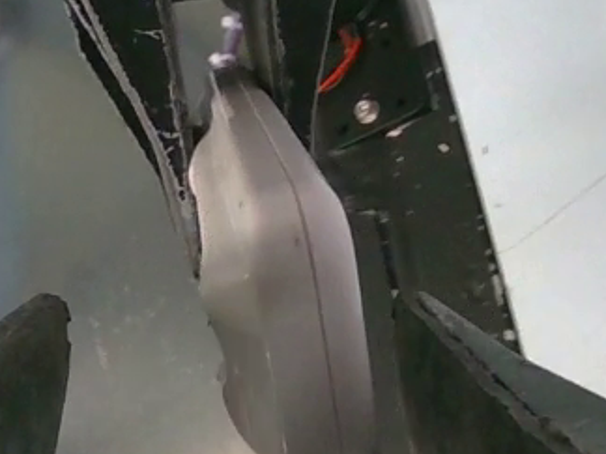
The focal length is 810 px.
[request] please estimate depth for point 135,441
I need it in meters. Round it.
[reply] 0.56 m
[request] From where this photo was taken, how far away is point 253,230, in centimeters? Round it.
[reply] 11 cm
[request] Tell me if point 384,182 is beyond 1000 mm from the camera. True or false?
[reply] false
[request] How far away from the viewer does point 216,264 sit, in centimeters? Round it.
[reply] 12 cm
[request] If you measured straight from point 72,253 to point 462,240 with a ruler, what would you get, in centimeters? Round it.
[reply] 34 cm
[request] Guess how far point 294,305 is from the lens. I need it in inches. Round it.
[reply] 4 in
